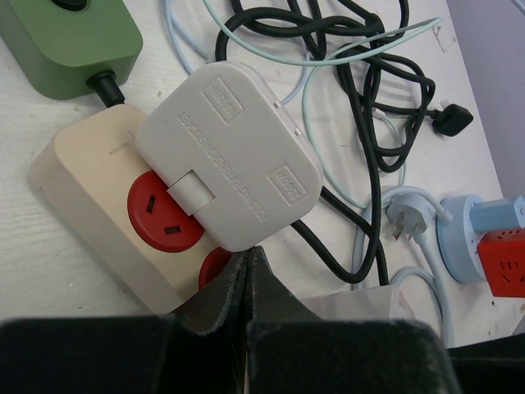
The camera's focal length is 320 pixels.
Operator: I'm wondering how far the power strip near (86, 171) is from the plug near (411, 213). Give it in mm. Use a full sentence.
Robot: The estimated distance from the power strip near (86, 171) to the plug near (411, 213) is 245 millimeters.
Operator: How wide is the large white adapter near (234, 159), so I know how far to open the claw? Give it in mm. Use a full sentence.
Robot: The width of the large white adapter near (234, 159) is 56 millimeters.
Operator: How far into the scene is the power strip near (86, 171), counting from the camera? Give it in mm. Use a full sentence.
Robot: From the lens, the power strip near (86, 171) is about 117 millimeters away.
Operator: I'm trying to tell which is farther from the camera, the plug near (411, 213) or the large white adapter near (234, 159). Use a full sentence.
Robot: Between the plug near (411, 213) and the large white adapter near (234, 159), the greater distance from the camera belongs to the plug.
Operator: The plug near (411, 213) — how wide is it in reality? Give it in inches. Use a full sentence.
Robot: In reality, the plug near (411, 213) is 1.5 inches wide.
